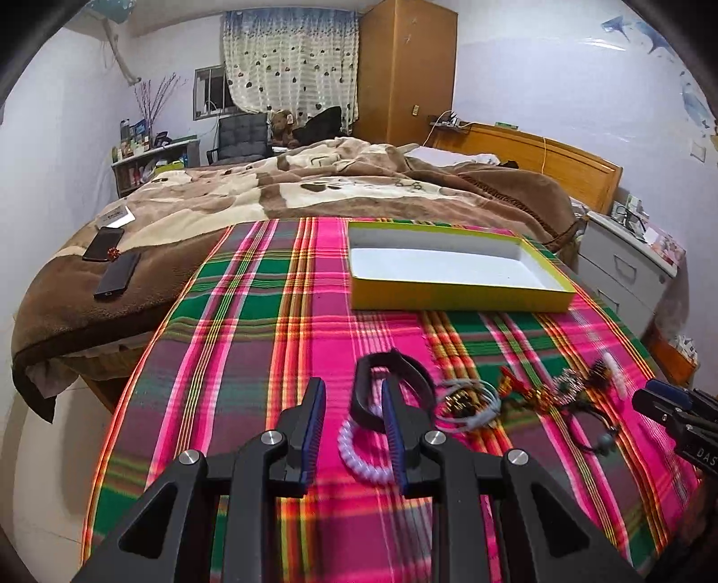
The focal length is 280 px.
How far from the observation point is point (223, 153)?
1914 millimetres

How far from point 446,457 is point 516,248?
416mm

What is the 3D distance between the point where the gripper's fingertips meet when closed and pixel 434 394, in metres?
0.06

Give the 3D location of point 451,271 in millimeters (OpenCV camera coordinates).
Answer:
(120, -52, 331)

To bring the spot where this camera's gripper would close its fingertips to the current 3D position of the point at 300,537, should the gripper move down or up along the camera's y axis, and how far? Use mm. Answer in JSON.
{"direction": "down", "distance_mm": 81}

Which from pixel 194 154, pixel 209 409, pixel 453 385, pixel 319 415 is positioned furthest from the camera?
pixel 194 154

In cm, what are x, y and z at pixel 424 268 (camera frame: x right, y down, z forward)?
(8.4, -5.5, 33.1)

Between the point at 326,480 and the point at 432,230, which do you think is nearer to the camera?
the point at 326,480

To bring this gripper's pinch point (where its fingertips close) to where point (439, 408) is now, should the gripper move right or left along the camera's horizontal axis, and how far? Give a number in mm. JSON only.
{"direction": "right", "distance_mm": 58}

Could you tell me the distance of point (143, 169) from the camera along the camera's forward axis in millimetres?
1573

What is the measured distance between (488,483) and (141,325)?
0.53m

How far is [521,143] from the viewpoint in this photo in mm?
1166

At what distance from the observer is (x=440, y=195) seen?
89.6cm

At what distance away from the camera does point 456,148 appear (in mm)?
1676

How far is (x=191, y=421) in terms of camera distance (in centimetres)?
15.1

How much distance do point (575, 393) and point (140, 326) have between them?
2.004ft

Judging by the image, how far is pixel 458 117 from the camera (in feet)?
5.39

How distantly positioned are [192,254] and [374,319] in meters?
0.39

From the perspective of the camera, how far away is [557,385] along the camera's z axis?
18.8cm

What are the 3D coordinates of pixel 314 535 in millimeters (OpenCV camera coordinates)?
(-22, 115, 107)

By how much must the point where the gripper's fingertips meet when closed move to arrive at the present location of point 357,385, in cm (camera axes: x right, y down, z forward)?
(0.1, 0.9, 3.3)

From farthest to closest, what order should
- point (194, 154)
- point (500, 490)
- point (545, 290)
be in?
point (194, 154), point (545, 290), point (500, 490)

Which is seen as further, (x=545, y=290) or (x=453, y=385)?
(x=545, y=290)

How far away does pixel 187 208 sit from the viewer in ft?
2.08

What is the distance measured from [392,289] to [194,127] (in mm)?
2743

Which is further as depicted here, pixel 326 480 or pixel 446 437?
pixel 326 480

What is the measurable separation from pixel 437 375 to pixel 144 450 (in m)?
0.22
